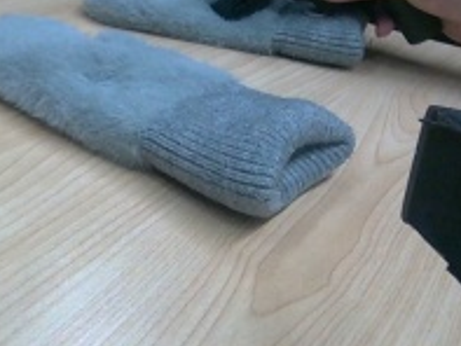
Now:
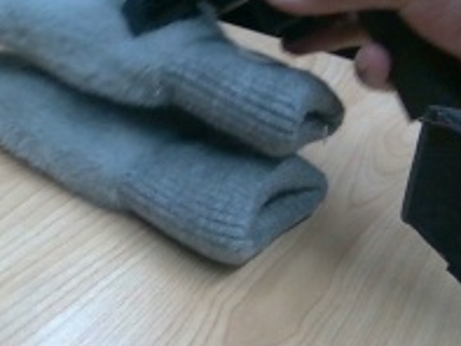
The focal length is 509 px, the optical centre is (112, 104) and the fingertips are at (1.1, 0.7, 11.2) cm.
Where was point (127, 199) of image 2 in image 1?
[149, 154]
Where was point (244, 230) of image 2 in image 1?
[272, 179]
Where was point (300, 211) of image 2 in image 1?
[328, 166]
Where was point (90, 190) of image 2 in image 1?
[110, 147]
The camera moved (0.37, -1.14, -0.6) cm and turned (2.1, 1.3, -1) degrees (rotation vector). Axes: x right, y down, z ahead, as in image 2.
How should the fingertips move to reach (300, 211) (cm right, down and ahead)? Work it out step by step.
Same point in image 1: (328, 166)
Lens distortion: small
Corrected for the turn = (328, 166) rotated by (-2.1, -1.3, 1) degrees = (314, 188)
Parallax in y = 188 - 211 = -23 px
Pixels from centre = 188 - 104 = 84 px
Depth = (focal length · move down - pixels from centre · move ahead) / parallax = (509 · (-1.14) - 84 · (-0.6)) / (-23) = (-580.26 - (-50.4)) / (-23) = -529.86 / (-23) = 23.0 cm
Right of the camera = (x - centre x) · depth / focal length = (300 - 112) · 23.0 / 509 = 8.5 cm
Down from the camera = (y - centre y) · depth / focal length = (211 - 104) · 23.0 / 509 = 4.8 cm
From the fingertips = (right, down, depth) - fingertips = (8.5, 4.8, 23.0) - (1.1, 0.7, 11.2) = (7.4, 4.1, 11.8) cm
Would the fingertips close on that exact spot? no
